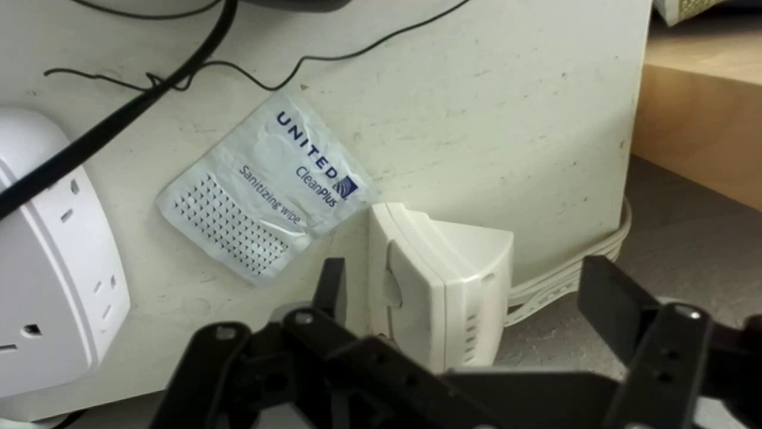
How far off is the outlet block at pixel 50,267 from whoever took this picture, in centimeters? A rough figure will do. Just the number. 15
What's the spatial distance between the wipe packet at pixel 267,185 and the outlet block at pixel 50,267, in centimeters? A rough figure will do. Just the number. 8
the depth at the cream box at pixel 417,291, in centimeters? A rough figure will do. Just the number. 18
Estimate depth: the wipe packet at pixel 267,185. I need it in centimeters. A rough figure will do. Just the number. 19
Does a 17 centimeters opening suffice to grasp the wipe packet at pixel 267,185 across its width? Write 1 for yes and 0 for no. 1
